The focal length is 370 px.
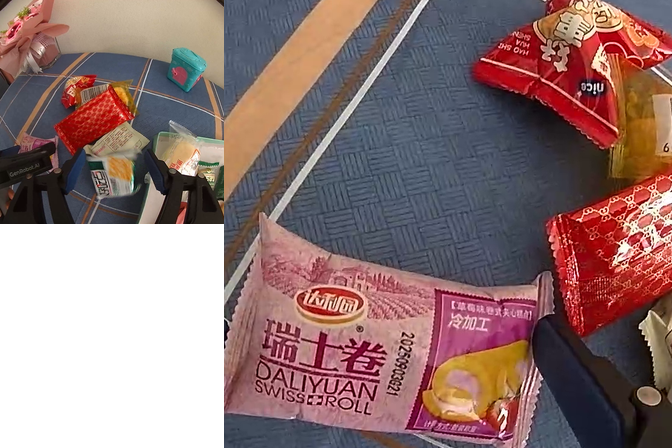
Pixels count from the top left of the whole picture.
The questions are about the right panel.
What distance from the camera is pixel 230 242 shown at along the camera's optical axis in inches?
4.66

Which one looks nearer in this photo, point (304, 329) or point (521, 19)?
point (304, 329)

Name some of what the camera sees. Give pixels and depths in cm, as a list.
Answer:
- pink Swiss roll packet (381, 351): 9.2 cm

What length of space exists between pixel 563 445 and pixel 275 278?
12.9cm

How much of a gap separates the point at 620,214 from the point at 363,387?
0.099 m

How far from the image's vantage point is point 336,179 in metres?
0.133

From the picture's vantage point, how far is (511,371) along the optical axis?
0.337 feet

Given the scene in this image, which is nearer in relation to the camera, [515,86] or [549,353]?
[549,353]

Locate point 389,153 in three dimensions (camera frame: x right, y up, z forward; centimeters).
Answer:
(-2.2, 2.7, 14.1)

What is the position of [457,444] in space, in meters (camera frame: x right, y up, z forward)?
(0.007, -0.081, 0.121)

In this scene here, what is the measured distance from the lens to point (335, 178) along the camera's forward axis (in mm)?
133

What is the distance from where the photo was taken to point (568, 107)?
5.35 inches

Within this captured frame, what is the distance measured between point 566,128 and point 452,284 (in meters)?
0.097

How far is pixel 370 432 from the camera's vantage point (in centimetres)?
11.5

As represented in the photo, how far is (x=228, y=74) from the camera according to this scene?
133 millimetres

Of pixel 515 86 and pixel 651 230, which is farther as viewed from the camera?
pixel 515 86

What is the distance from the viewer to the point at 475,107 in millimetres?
154

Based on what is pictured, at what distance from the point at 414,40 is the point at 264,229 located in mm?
110
